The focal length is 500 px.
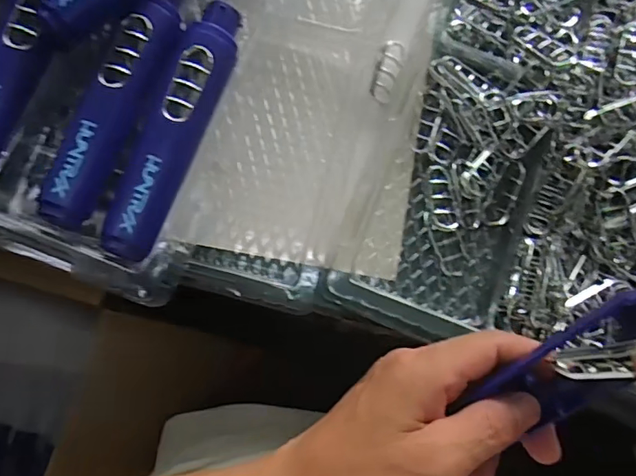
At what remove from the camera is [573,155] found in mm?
358

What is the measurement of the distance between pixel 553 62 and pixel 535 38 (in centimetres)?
2.6

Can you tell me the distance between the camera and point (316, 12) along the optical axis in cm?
40.6

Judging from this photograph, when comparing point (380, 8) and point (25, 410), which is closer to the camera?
point (380, 8)

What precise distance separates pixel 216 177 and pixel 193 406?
1.034 feet

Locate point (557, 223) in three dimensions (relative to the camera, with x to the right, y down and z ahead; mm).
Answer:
(173, -10, 362)

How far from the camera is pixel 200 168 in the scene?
37.8cm

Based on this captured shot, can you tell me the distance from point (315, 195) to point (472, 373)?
185 mm

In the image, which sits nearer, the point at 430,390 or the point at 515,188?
the point at 430,390

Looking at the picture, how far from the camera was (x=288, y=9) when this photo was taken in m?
0.406

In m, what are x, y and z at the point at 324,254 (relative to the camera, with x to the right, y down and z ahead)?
(0.005, 0.012, 0.371)

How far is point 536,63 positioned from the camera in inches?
15.02

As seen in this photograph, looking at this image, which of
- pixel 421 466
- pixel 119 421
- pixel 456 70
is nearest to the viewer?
pixel 421 466

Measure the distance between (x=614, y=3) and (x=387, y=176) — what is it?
0.750ft

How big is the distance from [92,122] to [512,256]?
0.294 metres

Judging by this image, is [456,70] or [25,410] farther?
[25,410]

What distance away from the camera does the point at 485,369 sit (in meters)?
0.249

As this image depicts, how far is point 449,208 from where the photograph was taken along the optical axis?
0.380 metres

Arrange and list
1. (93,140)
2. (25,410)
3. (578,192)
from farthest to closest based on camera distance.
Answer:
1. (25,410)
2. (578,192)
3. (93,140)

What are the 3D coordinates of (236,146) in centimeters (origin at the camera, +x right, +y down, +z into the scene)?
(-6.3, -7.1, 38.7)

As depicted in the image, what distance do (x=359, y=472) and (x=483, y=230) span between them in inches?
8.60

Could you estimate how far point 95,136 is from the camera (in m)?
0.294

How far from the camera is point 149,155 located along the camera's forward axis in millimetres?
295
